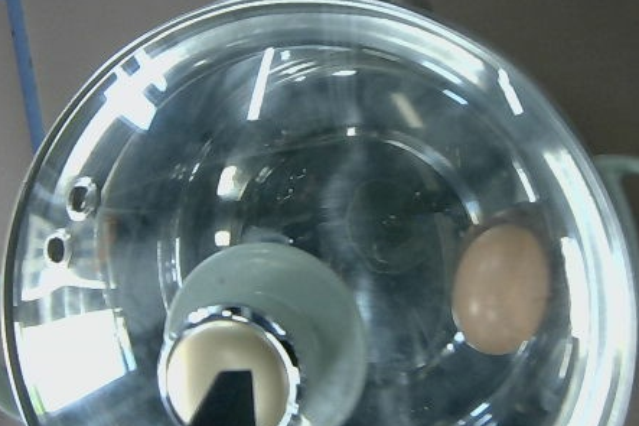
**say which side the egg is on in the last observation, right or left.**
Right

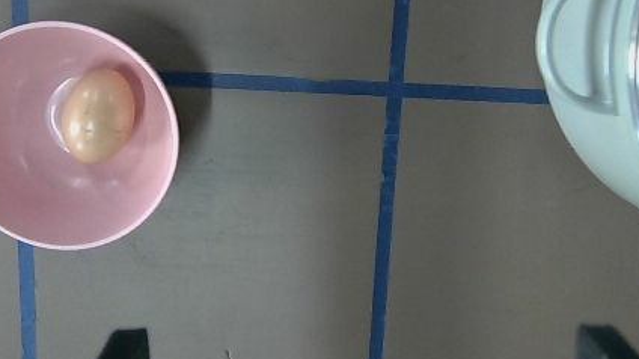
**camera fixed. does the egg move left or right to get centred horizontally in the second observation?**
Right

